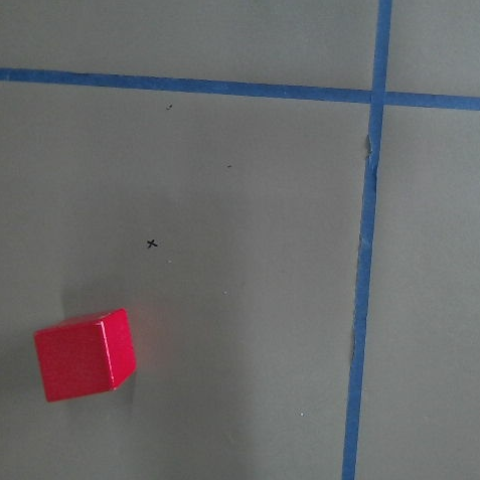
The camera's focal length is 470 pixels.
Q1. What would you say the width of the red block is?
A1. 2.5 inches

